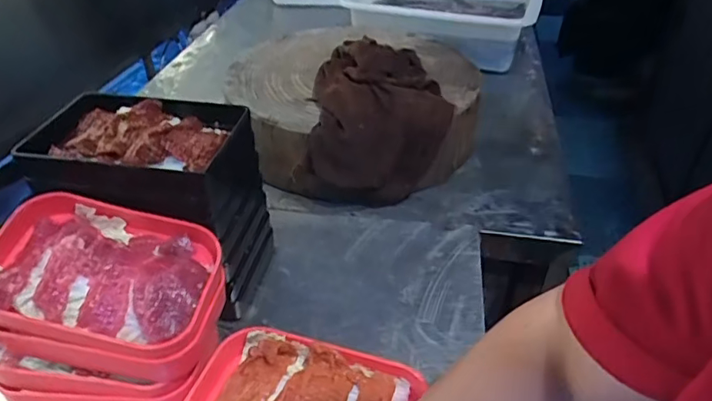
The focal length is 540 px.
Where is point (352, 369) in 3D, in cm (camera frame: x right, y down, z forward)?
(-0.3, 14.7, 46.9)

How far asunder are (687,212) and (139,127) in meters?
0.47

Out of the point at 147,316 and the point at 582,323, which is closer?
the point at 582,323

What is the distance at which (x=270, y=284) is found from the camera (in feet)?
2.07

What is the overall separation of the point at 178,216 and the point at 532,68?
892 millimetres

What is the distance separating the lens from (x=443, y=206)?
2.450 feet

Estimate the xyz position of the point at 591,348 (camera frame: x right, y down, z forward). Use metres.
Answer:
(0.124, 0.078, 0.284)

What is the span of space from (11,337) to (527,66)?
0.98 metres

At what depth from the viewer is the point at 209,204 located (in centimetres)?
49.0

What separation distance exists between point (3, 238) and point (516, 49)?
0.93 meters

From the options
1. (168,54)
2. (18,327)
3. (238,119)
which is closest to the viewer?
(18,327)

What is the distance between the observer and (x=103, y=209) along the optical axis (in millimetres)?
498

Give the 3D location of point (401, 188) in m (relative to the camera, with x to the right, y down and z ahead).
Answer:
(0.063, -0.017, 0.747)

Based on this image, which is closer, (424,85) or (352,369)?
(352,369)

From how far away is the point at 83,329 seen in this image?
43.3 cm

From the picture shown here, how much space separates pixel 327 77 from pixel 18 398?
52.9 cm

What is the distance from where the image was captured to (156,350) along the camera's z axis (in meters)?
0.43

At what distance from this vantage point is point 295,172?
742 mm

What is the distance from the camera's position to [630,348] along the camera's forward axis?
0.27 metres

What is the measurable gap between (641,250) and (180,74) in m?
0.95

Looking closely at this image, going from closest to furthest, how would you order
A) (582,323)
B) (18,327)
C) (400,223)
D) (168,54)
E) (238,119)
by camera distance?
(582,323) < (18,327) < (238,119) < (400,223) < (168,54)

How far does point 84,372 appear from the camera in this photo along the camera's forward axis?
46.8 centimetres

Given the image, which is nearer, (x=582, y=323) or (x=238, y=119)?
(x=582, y=323)
